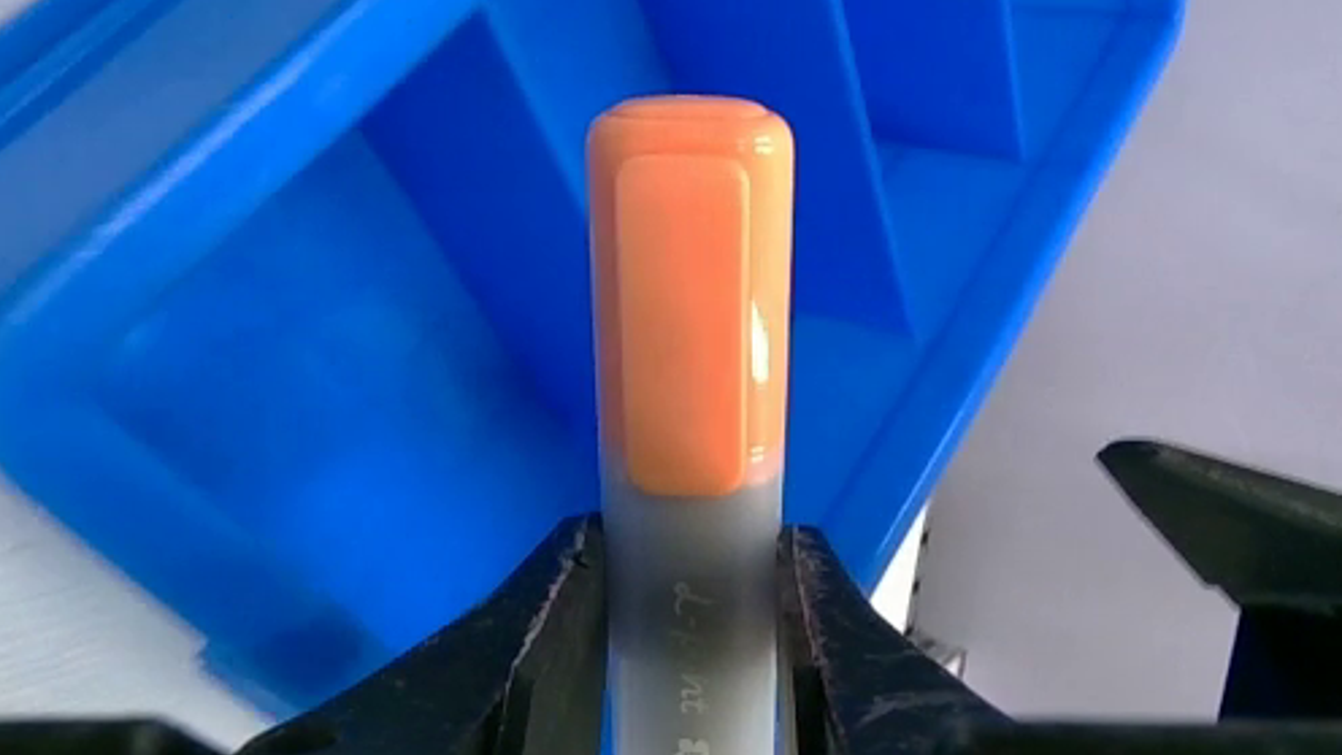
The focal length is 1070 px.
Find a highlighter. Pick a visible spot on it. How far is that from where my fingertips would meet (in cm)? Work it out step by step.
Where the fingertips would meet: at (693, 539), depth ≈ 14.9 cm
Highlighter: at (688, 171), depth ≈ 11.4 cm
Ahead = object depth - fingertip depth = 11.4 - 14.9 = -3.5 cm
Right of the fingertips ≈ 0.1 cm
Down from the fingertips ≈ -4.3 cm
Straight-line distance = √(ahead² + right² + down²) = √((-3.5)² + 0.1² + (-4.3)²) = 5.5 cm
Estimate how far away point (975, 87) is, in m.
0.337
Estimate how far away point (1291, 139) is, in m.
0.476
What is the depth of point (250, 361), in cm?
20.4
